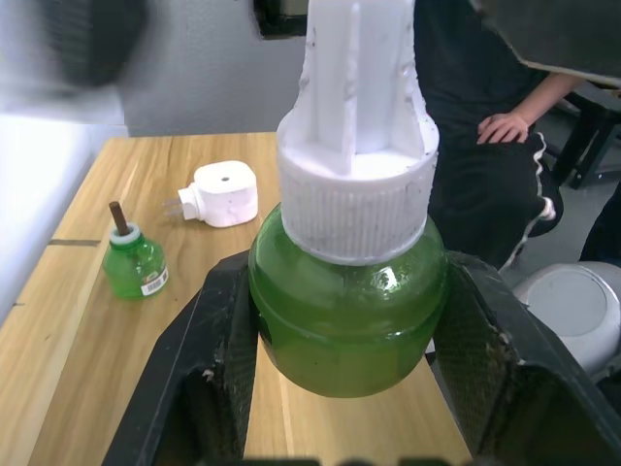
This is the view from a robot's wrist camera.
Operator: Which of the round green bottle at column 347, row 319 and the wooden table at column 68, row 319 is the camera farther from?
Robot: I think the wooden table.
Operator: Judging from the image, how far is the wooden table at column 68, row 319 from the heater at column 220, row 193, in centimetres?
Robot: Close to 15.8 cm.
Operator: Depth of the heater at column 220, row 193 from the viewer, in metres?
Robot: Somewhere near 0.354 m.
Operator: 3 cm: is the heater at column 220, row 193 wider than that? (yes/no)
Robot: yes
